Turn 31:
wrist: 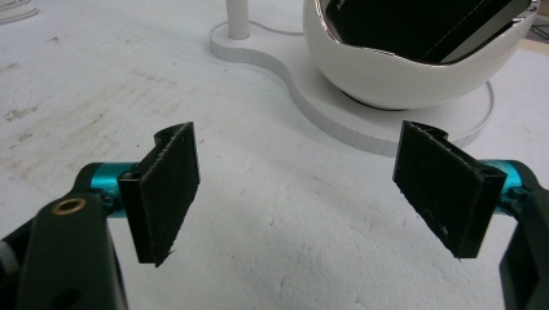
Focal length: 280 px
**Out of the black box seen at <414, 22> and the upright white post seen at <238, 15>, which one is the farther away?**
upright white post

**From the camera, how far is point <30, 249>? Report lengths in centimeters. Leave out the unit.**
5.5

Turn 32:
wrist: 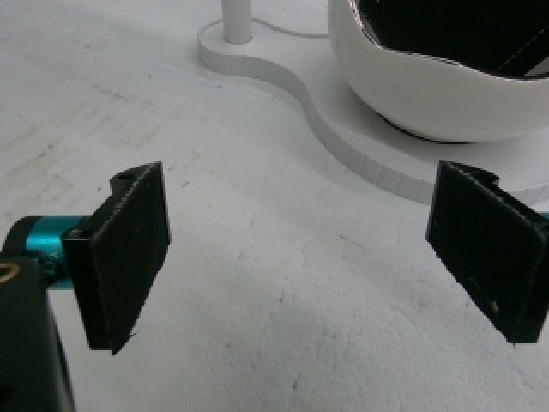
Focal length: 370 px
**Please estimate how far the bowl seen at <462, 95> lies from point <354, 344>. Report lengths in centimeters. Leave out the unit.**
10.6

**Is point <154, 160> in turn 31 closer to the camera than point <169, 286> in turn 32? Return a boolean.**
true

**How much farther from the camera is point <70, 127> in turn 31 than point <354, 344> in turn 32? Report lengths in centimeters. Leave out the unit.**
6.3

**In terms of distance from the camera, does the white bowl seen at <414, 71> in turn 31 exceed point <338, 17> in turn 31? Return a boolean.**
false

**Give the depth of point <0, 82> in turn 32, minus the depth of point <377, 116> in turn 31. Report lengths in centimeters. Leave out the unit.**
4.4

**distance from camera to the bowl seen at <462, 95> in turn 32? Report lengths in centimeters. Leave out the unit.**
14.6

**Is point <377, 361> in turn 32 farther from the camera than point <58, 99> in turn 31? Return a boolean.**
false

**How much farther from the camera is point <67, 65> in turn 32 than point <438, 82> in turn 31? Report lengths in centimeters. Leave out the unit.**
10.8

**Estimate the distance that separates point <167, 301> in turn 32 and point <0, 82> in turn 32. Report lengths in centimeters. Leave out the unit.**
21.0

